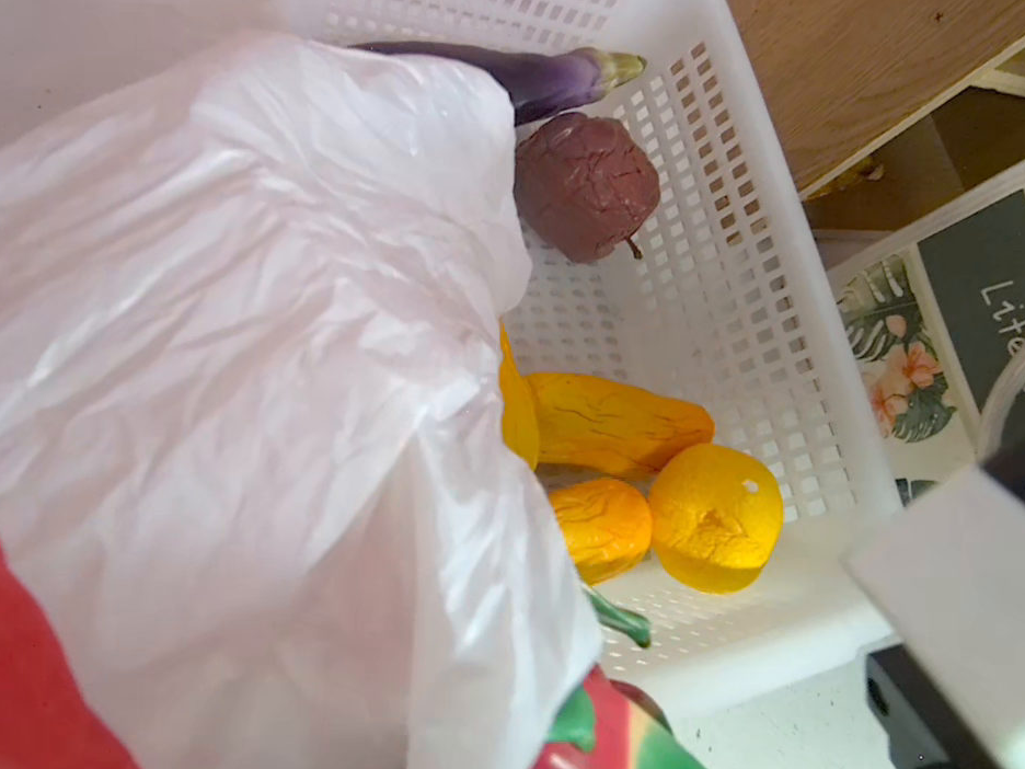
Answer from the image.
Which side of the image is free of the yellow lemon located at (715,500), left or right?

left

Which way should the wrist camera pan, left or right, to push the yellow lemon out of the image soonest?

left

If the image were displayed upside down on a monitor, which of the yellow lemon or the eggplant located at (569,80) would a viewer see further down the screen?

the eggplant

